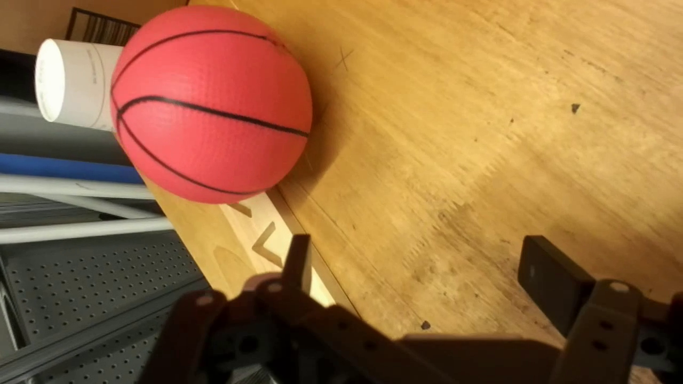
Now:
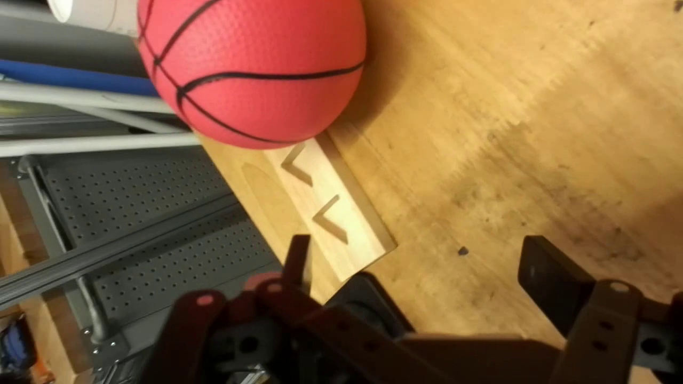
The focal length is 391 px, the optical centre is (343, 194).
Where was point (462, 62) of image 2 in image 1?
[411, 152]
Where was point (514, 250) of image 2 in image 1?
[472, 322]
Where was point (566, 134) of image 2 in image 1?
[504, 212]
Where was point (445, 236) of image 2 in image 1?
[408, 311]
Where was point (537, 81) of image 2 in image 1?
[474, 168]
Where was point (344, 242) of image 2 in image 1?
hidden
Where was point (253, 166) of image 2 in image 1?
[225, 249]
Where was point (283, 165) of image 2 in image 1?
[254, 247]
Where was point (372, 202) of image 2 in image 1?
[340, 281]
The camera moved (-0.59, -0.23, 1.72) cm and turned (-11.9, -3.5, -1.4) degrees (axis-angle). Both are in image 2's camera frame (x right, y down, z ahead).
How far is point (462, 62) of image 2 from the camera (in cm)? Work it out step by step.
Same point in image 1: (411, 152)
Lens distortion: small
Without the rotation = (411, 152) rotated by (11.9, 3.5, 1.4) degrees = (442, 68)
Disparity in x = 442 − 462 = -20 px
Pixels from centre = 442 − 343 = 99 px
Depth = (focal length × move right − pixels from centre × move ahead) ÷ disparity = (391 × (-0.59) − 99 × 1.72) ÷ (-20) = (-230.69 − 170.28) ÷ (-20) = -400.97 ÷ (-20) = 20.0 cm
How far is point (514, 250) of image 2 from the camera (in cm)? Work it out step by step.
Same point in image 1: (472, 322)
Lens distortion: small
Without the rotation = (472, 322) rotated by (11.9, 3.5, 1.4) degrees = (490, 242)
Disparity in x = 490 − 514 = -24 px
Pixels from centre = 490 − 343 = 147 px
Depth = (focal length × move right − pixels from centre × move ahead) ÷ disparity = (391 × (-0.59) − 147 × 1.72) ÷ (-24) = (-230.69 − 252.84) ÷ (-24) = -483.53 ÷ (-24) = 20.1 cm
